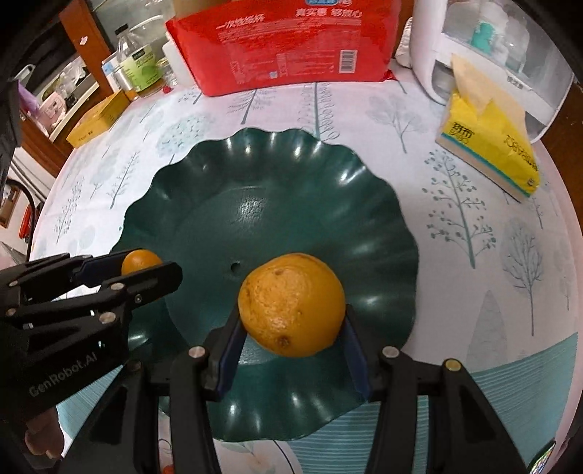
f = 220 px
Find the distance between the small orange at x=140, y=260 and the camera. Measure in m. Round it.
0.12 m.
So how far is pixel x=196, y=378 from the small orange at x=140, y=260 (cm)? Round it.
10 cm.
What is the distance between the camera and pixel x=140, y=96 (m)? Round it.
0.31 m.
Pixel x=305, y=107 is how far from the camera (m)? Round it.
0.22 m.
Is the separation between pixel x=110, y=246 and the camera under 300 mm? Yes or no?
Yes.
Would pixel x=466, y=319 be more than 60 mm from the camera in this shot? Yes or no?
Yes.
